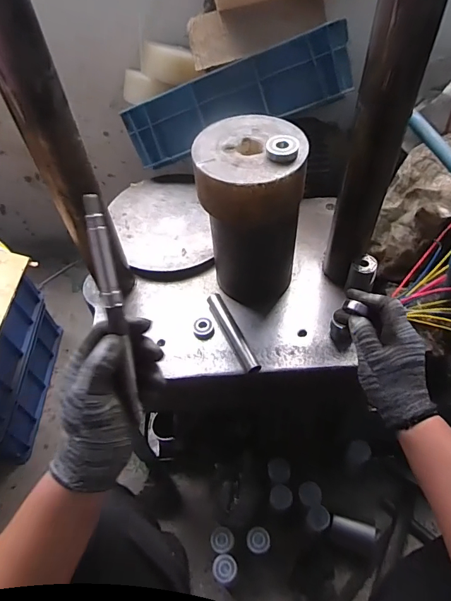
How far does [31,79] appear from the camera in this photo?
43.0cm

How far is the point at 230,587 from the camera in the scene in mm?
822

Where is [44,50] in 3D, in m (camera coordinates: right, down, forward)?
(-0.185, -0.256, 0.424)

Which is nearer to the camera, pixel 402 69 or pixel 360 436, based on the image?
pixel 402 69

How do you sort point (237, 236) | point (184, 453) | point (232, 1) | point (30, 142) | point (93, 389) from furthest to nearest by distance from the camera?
point (184, 453)
point (232, 1)
point (237, 236)
point (30, 142)
point (93, 389)

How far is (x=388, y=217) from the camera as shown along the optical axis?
0.832 m

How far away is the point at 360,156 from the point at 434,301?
354mm

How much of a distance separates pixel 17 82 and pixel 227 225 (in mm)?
290

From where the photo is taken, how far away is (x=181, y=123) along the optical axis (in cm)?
79.4

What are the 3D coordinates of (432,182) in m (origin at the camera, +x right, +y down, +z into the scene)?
(0.403, -0.230, 0.804)

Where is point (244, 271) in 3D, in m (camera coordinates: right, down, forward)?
(0.030, -0.046, 0.651)

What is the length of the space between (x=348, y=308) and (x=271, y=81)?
1.527 ft

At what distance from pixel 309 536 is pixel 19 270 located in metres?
0.792

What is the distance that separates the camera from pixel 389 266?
32.44 inches

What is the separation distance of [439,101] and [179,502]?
1073 millimetres

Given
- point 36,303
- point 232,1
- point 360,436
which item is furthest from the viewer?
point 36,303

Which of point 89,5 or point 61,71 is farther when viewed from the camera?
point 61,71

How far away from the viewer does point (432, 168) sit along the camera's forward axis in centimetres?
81.9

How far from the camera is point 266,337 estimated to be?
25.89 inches

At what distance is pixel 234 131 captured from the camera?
549 mm

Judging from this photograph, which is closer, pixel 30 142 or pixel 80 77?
pixel 30 142

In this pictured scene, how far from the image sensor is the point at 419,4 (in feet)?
1.272

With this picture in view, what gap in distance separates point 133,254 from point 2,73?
36.3cm
